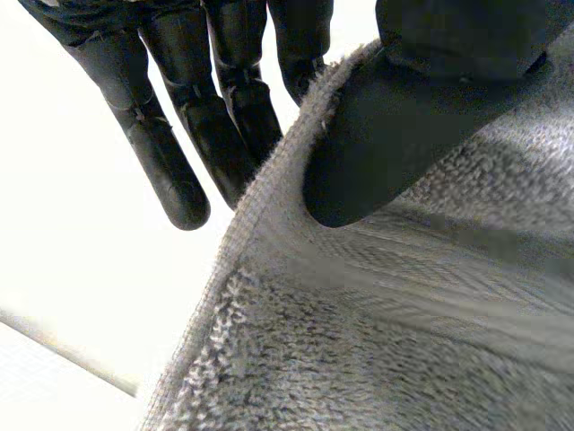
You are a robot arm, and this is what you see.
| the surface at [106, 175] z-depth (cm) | 51.4 |
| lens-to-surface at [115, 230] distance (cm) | 53.0 |
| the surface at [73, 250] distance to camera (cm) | 51.7 |
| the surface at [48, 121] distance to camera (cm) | 48.1 |
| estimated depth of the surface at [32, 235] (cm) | 49.8 |
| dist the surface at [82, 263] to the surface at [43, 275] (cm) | 5.5 |
